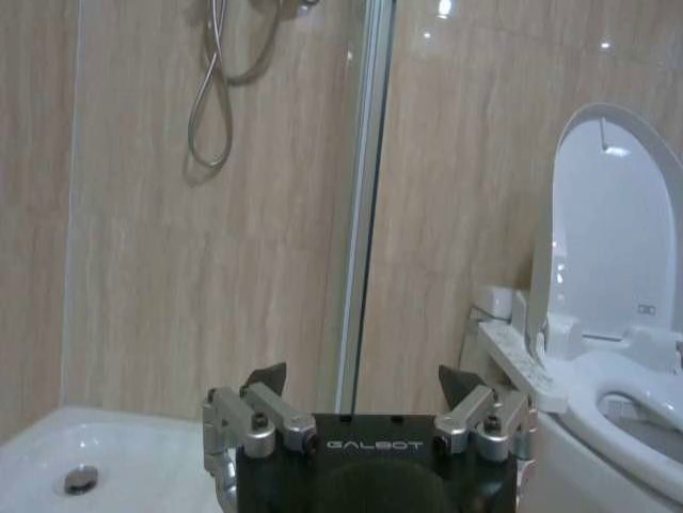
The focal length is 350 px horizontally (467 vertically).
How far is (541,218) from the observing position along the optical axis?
840 millimetres

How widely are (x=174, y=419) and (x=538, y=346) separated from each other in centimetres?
103.6

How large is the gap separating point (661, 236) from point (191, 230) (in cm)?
128.2

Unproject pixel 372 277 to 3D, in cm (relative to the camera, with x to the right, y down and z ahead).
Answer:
(8.0, 4.0, 109.9)

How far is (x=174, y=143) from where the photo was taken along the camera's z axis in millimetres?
1026

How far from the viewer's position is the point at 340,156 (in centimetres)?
105.5

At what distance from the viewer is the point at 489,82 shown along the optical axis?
44.04 inches

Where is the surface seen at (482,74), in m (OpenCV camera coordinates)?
(0.434, -0.448, 1.116)

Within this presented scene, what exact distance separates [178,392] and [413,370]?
0.735m

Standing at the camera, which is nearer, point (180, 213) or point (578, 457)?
point (578, 457)

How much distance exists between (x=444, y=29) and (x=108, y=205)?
43.20 inches

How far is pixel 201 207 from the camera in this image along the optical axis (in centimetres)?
104.1

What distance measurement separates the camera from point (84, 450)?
0.933 metres

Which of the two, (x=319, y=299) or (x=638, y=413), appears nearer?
(x=638, y=413)

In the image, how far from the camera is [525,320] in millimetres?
867

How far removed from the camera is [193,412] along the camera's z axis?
1.068 m

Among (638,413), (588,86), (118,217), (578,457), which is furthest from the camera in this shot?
(588,86)

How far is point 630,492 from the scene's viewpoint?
0.579 metres

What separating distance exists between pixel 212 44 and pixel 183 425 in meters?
0.866

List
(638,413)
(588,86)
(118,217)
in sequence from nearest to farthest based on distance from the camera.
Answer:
(638,413), (118,217), (588,86)

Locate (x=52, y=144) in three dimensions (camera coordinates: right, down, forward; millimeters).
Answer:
(-788, -231, 923)

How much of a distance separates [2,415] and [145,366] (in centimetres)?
30.6

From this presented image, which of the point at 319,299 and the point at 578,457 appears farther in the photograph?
the point at 319,299
